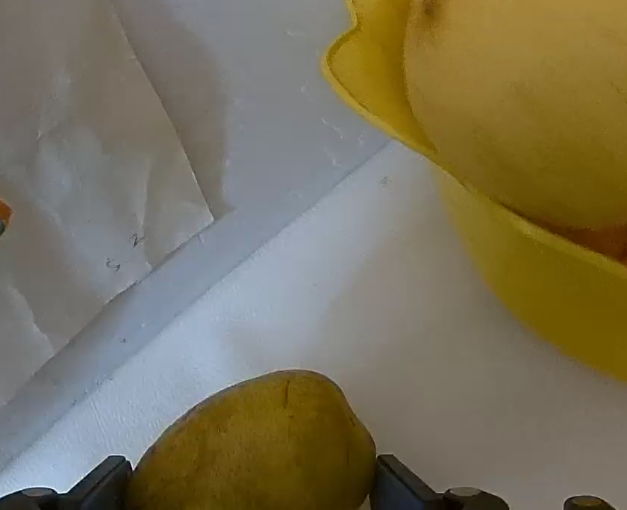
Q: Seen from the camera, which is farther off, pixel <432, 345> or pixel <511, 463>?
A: pixel <432, 345>
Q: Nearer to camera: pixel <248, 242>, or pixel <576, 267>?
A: pixel <576, 267>
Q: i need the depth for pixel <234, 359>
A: 7.8 inches
